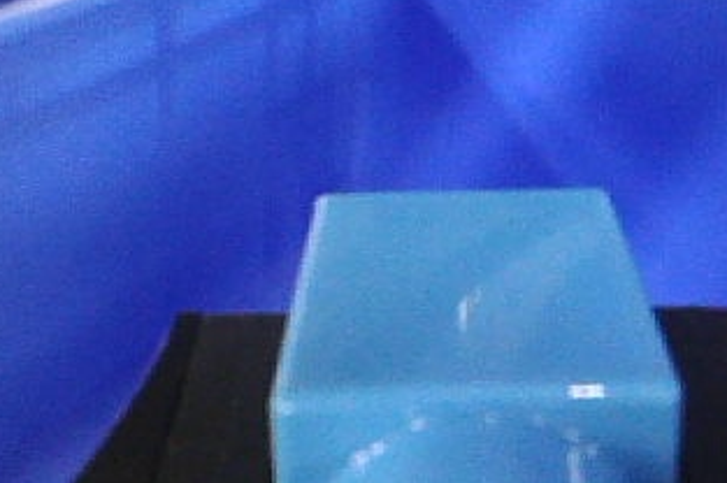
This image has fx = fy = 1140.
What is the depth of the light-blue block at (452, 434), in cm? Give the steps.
Physical size: about 3.1 cm
Opposite edges: (273, 438), (679, 431)
Size in the image = sqrt((679 - 273)^2 + (438 - 431)^2) = 406 px
Distance from the camera = focal length * physical size / size in the image = 1140 * 3.1 / 406 = 8.7 cm
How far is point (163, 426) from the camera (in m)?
0.093
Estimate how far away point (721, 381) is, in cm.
10.1
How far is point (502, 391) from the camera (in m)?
0.087
